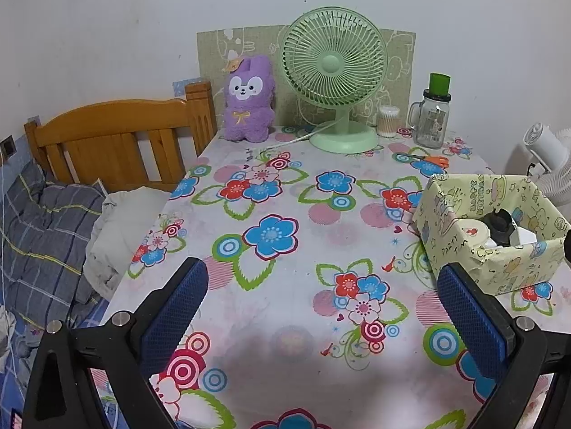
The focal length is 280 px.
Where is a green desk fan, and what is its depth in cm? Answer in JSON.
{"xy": [334, 57], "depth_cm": 48.0}
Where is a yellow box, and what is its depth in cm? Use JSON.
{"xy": [506, 196], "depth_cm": 37.9}
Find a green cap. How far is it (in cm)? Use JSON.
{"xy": [439, 84], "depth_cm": 58.8}
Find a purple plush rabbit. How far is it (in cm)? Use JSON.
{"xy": [249, 86], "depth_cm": 63.7}
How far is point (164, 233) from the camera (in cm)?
39.1
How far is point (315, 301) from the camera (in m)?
0.309
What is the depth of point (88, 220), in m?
0.637
